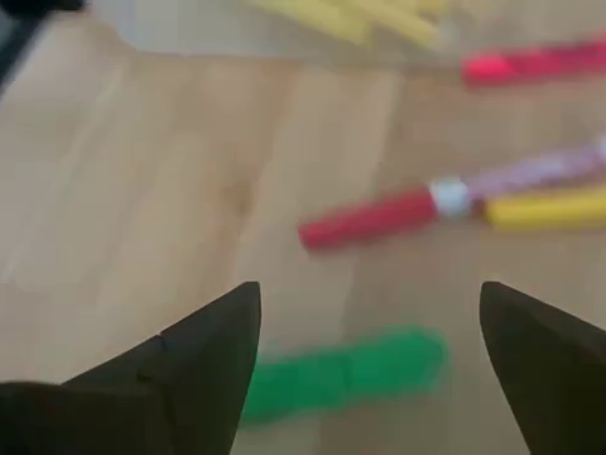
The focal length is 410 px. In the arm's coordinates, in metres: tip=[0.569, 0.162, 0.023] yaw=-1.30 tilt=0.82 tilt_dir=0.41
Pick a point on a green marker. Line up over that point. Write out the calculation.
Green marker: at (345, 372)
Going straight down, the gripper lands at: (378, 317)
Error right in the picture: about -0.009 m
Error up in the picture: about -0.018 m
Picture right, in the arm's axes = (cos(yaw), sin(yaw)) = (cos(-1.30), sin(-1.30)) = (0.267, -0.964)
Picture up, in the arm's axes = (-sin(yaw), cos(yaw)) = (0.964, 0.267)
Move = error right * picture right + error up * picture up = -0.009 * (0.267, -0.964) + (-0.018) * (0.964, 0.267) = (-0.020, 0.004) m
Goal = tip + move = (0.569, 0.162) + (-0.020, 0.004) = (0.549, 0.166) m
Length of the move = sqrt((-0.020)^2 + 0.004^2) = 0.02040 m
Lined up to begin with (within 0.02 m)? 0.02040 >= 0.02, so no
